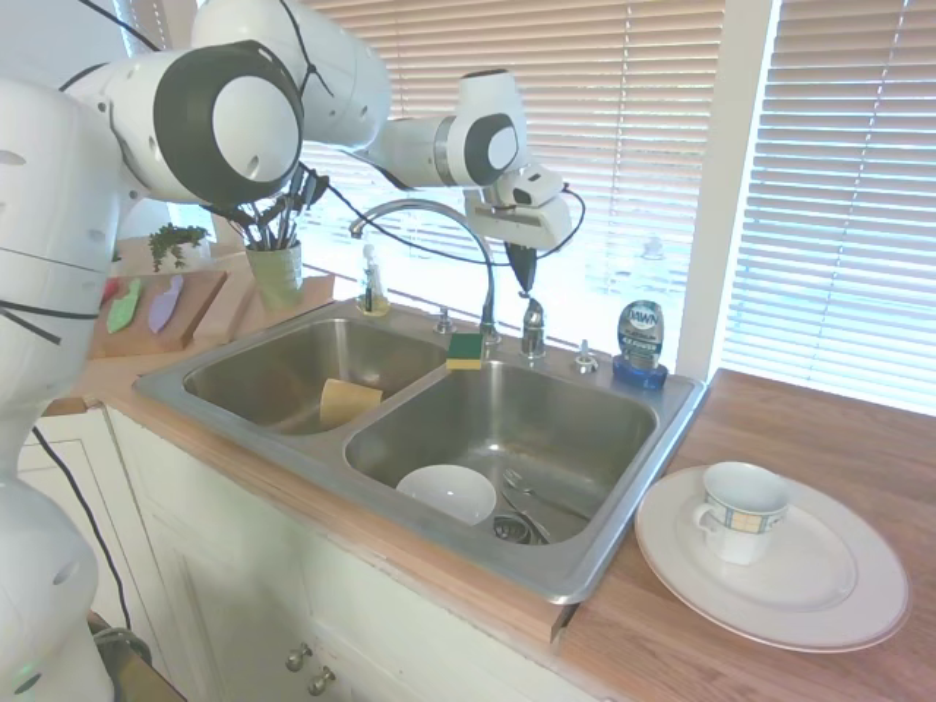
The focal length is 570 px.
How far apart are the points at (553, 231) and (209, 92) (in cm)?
53.3
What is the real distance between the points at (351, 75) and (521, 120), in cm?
33.4
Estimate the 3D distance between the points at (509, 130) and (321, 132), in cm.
29.3
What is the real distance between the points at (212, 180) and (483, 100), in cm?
44.8
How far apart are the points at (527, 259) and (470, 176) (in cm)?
22.3
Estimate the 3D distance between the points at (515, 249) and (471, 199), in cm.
10.6
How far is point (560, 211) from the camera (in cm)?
81.5
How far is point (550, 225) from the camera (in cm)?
80.8
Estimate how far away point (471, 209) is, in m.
0.93
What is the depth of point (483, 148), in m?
0.71
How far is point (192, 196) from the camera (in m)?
0.42
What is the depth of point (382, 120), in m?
0.56
